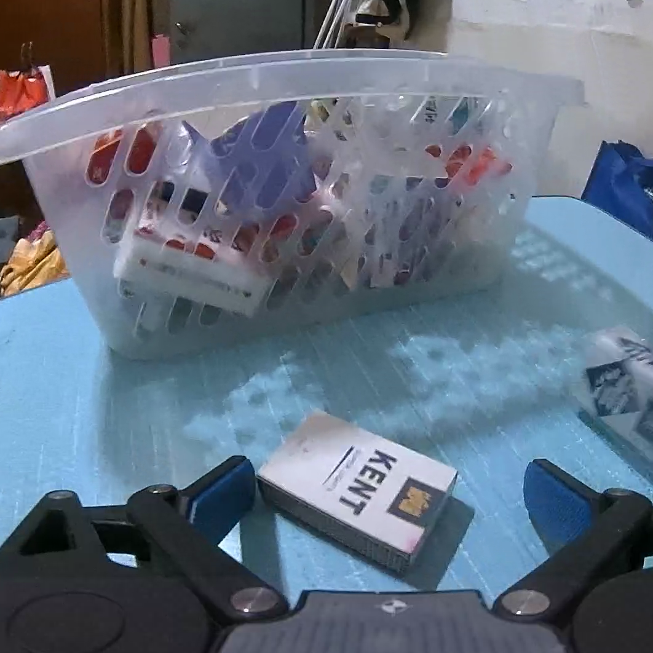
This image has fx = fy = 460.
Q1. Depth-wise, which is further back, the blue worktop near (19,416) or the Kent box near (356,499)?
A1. That would be the blue worktop.

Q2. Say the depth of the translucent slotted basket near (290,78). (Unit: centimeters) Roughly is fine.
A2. It's roughly 13 centimeters from the lens.

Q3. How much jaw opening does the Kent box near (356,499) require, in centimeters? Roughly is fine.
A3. Roughly 4 centimeters.

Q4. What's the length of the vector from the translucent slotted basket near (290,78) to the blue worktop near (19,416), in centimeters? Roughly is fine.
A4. 19 centimeters or so.

